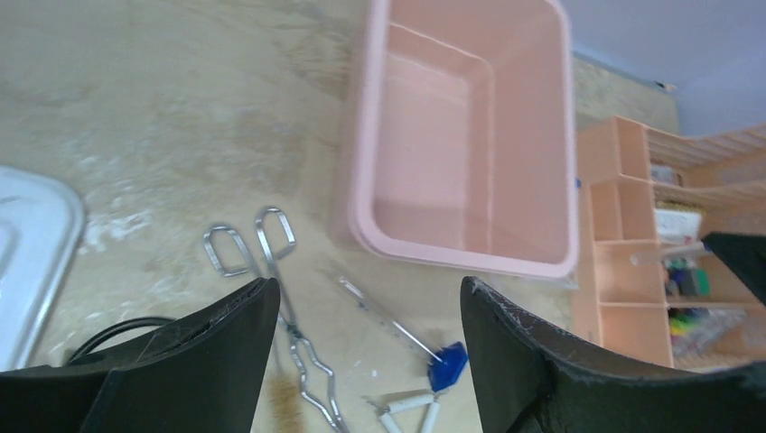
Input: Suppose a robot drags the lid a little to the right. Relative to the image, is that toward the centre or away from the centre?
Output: toward the centre
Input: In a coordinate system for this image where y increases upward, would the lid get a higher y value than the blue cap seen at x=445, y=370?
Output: yes
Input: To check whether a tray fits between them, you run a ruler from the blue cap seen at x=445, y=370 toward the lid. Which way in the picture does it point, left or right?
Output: left
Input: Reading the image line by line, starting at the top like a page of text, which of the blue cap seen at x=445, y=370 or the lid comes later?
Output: the blue cap
